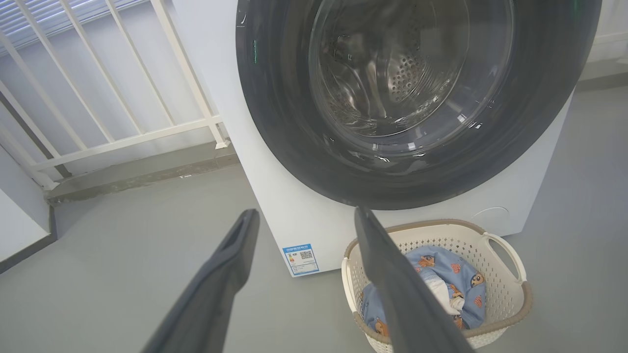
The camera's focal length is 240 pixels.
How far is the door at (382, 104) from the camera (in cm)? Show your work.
Actual size: about 45.0 cm
Endpoints: (247, 104), (563, 104)
Apparent size = 563 - 247 = 316 px
Distance from the camera = focal length * actual size / apparent size = 240 * 45.0 / 316 = 34.2 cm
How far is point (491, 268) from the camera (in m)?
0.432
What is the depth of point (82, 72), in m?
0.955
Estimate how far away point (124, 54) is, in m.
0.933
